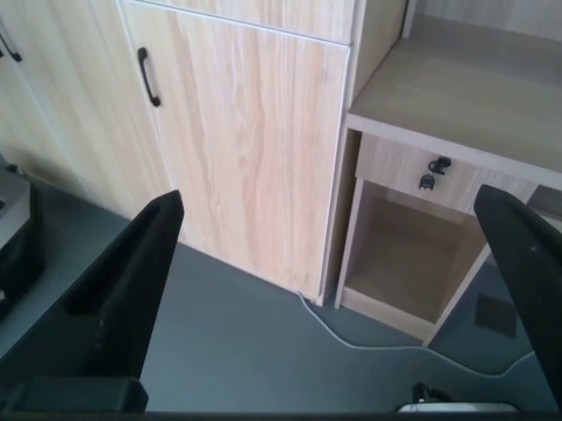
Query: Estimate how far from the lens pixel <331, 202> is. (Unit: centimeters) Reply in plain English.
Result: In camera coordinates, pixel <331, 202> has a depth of 72.8 centimeters.
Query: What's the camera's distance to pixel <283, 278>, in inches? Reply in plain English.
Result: Along the camera's viewing axis, pixel <283, 278> is 38.1 inches out.
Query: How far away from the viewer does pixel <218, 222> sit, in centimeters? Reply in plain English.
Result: Pixel <218, 222> appears at a camera distance of 92.9 centimeters.
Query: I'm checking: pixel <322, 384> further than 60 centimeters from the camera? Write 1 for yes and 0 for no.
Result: 1
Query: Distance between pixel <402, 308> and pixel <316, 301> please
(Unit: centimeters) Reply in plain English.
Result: Pixel <402, 308> and pixel <316, 301> are 21.3 centimeters apart.
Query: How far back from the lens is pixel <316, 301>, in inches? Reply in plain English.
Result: The z-distance from the camera to pixel <316, 301> is 39.1 inches.
